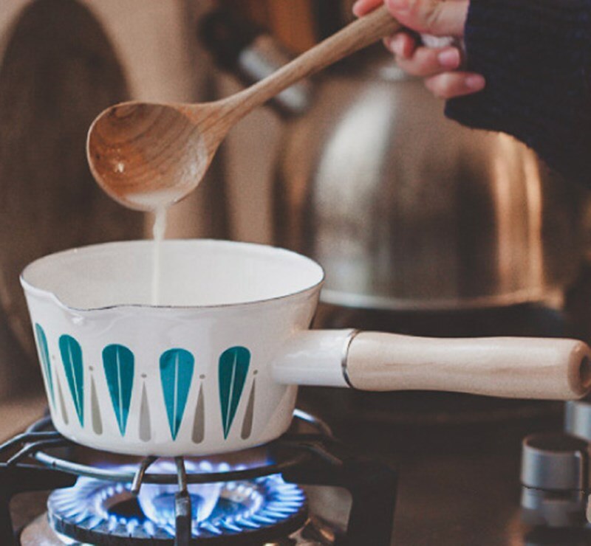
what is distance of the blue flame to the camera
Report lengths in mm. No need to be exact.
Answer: ~773 mm
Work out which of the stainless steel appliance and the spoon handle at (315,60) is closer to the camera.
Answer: the spoon handle
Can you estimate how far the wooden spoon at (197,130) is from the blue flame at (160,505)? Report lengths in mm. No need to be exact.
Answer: ~185 mm
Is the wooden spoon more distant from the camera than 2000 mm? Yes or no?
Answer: no
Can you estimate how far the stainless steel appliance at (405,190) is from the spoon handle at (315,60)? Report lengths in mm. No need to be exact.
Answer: ~164 mm
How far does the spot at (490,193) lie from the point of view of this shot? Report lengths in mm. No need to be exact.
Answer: ~977 mm
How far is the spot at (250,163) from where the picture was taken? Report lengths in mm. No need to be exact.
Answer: ~1217 mm
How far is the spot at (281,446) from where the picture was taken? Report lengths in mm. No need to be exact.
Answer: ~770 mm
